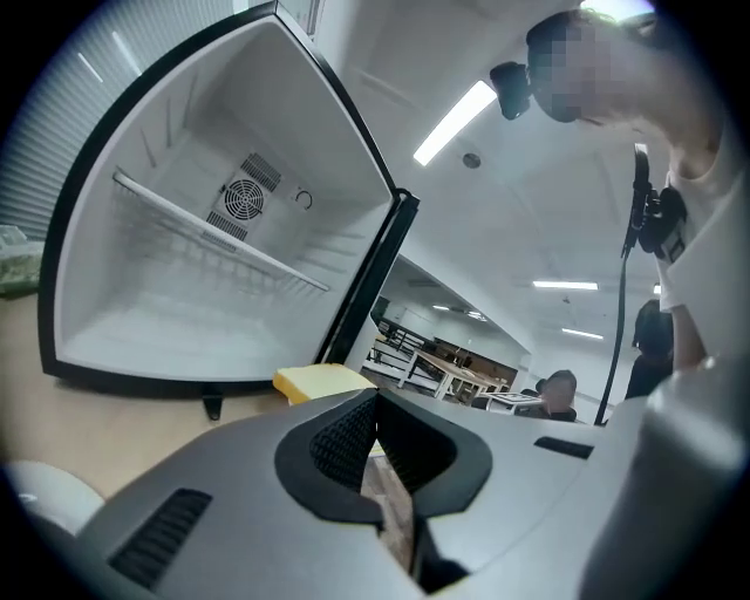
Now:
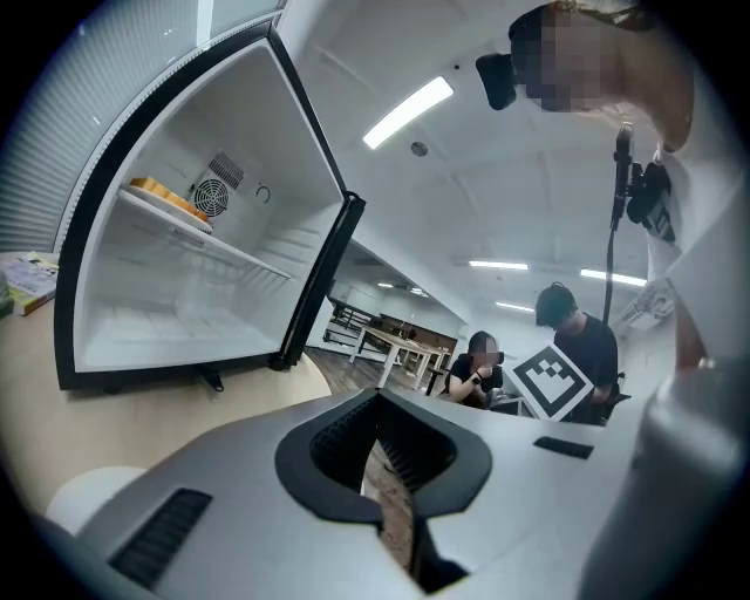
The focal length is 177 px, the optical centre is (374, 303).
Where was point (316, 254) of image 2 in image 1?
[360, 262]
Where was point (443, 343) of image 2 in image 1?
[501, 374]
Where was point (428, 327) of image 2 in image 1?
[486, 355]
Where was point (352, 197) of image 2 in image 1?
[403, 195]
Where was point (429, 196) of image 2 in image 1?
[486, 212]
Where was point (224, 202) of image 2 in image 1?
[258, 204]
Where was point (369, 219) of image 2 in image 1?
[424, 237]
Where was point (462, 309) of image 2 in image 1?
[524, 337]
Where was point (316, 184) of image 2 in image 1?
[360, 181]
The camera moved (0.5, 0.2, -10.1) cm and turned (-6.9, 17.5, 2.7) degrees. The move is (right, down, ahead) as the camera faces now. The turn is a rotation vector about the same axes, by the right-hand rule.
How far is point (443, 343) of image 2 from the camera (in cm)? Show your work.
Same point in image 1: (501, 374)
Lens distortion: too large to triangulate
Estimated depth ≈ 545.9 cm
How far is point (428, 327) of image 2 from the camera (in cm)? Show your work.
Same point in image 1: (486, 355)
Lens distortion: too large to triangulate
Estimated depth ≈ 547.7 cm
